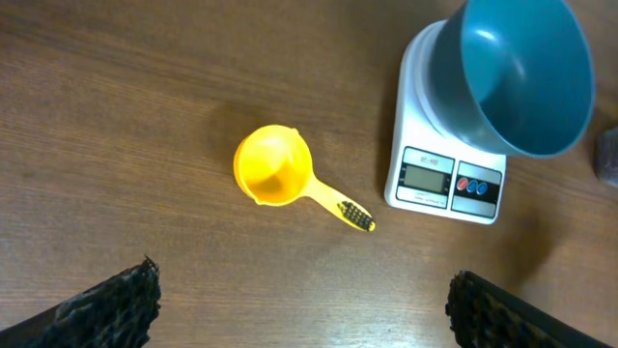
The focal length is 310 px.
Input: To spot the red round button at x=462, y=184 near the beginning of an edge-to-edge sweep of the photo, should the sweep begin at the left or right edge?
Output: right
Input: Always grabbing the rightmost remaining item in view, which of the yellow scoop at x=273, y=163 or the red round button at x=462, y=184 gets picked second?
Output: the yellow scoop
